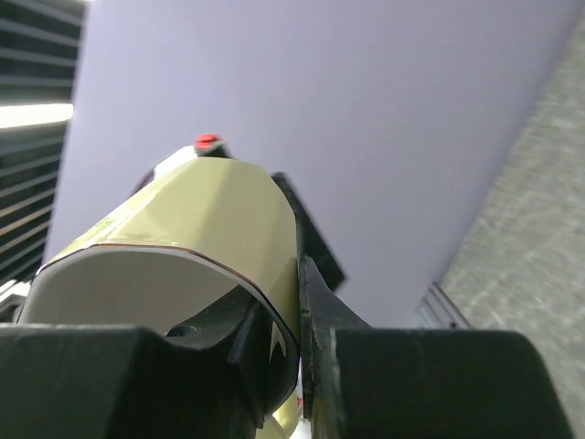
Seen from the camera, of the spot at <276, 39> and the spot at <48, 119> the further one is the spot at <48, 119>.
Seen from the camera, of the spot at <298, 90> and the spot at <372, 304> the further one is the spot at <372, 304>.
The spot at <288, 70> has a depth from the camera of 69.4 centimetres.
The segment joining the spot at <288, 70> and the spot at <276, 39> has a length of 5.9 centimetres.
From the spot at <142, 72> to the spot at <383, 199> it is 55.1 centimetres.
